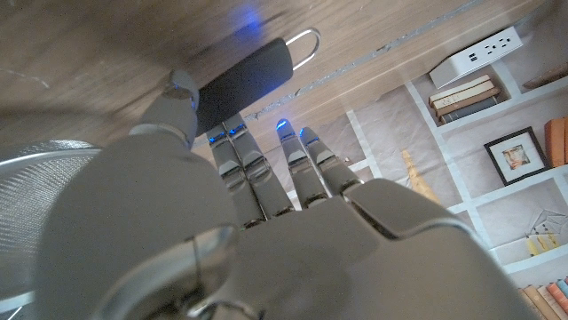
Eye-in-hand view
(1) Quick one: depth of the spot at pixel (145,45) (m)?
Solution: 0.106
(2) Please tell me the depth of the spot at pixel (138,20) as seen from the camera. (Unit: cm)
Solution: 9.4
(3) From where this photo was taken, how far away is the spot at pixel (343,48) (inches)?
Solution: 7.9
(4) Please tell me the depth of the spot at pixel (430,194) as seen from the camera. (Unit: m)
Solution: 0.455
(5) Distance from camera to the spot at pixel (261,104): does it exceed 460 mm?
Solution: no
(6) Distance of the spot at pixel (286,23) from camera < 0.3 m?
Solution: yes
